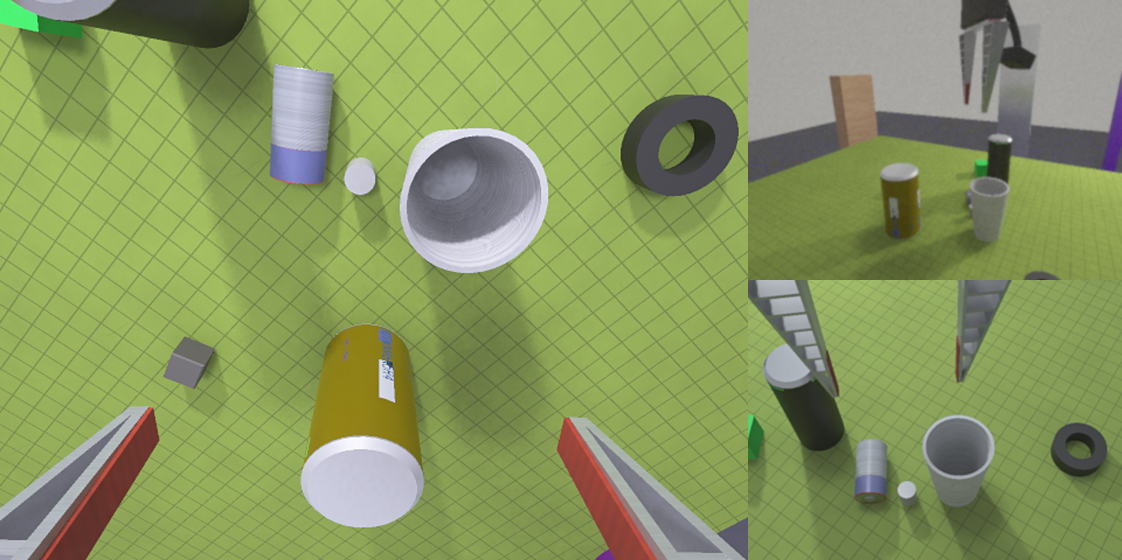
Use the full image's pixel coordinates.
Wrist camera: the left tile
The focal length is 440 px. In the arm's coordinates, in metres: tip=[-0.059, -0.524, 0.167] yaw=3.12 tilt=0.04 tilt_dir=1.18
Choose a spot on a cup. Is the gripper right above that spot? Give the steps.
Cup: pixel (472, 199)
Where the gripper would land: (371, 185)
Offset right in the image ~ 0.062 m
Offset up in the image ~ -0.001 m
Image right, in the arm's axes = (cos(yaw), sin(yaw)) = (cos(3.12), sin(3.12)) = (-1.000, 0.022)
Image up, in the arm's axes = (-sin(yaw), cos(yaw)) = (-0.022, -1.000)
Move = offset right * image right + offset up * image up = 0.062 * (-1.000, 0.022) + (-0.001) * (-0.022, -1.000) = (-0.062, 0.002) m
Goal = tip + move = (-0.059, -0.524) + (-0.062, 0.002) = (-0.121, -0.522) m
Distance to move = sqrt((-0.062)**2 + 0.002**2) = 0.062 m
Lined up (within 0.02 m)? 0.062 >= 0.02, so no
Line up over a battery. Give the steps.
Battery: pixel (299, 124)
Where the gripper would land: (371, 185)
Offset right in the image ~ -0.040 m
Offset up in the image ~ 0.040 m
Image right, in the arm's axes = (cos(yaw), sin(yaw)) = (cos(3.12), sin(3.12)) = (-1.000, 0.022)
Image up, in the arm's axes = (-sin(yaw), cos(yaw)) = (-0.022, -1.000)
Move = offset right * image right + offset up * image up = -0.040 * (-1.000, 0.022) + 0.040 * (-0.022, -1.000) = (0.039, -0.041) m
Goal = tip + move = (-0.059, -0.524) + (0.039, -0.041) = (-0.020, -0.565) m
Distance to move = sqrt(0.039**2 + (-0.041)**2) = 0.057 m
Already lined up (within 0.02 m)? 0.057 >= 0.02, so no
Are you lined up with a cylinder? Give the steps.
Cylinder: pixel (360, 176)
Where the gripper would land: (371, 185)
Offset right in the image ~ -0.006 m
Offset up in the image ~ 0.011 m
Image right, in the arm's axes = (cos(yaw), sin(yaw)) = (cos(3.12), sin(3.12)) = (-1.000, 0.022)
Image up, in the arm's axes = (-sin(yaw), cos(yaw)) = (-0.022, -1.000)
Move = offset right * image right + offset up * image up = -0.006 * (-1.000, 0.022) + 0.011 * (-0.022, -1.000) = (0.006, -0.011) m
Goal = tip + move = (-0.059, -0.524) + (0.006, -0.011) = (-0.053, -0.535) m
Distance to move = sqrt(0.006**2 + (-0.011)**2) = 0.013 m
Lined up (within 0.02 m)? 0.013 < 0.02, so yes
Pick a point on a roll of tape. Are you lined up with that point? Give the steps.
Roll of tape: pixel (701, 155)
Where the gripper would land: (371, 185)
Offset right in the image ~ 0.199 m
Offset up in the image ~ 0.028 m
Image right, in the arm's axes = (cos(yaw), sin(yaw)) = (cos(3.12), sin(3.12)) = (-1.000, 0.022)
Image up, in the arm's axes = (-sin(yaw), cos(yaw)) = (-0.022, -1.000)
Move = offset right * image right + offset up * image up = 0.199 * (-1.000, 0.022) + 0.028 * (-0.022, -1.000) = (-0.200, -0.024) m
Goal = tip + move = (-0.059, -0.524) + (-0.200, -0.024) = (-0.259, -0.548) m
Distance to move = sqrt((-0.200)**2 + (-0.024)**2) = 0.201 m
Lined up (within 0.02 m)? 0.201 >= 0.02, so no
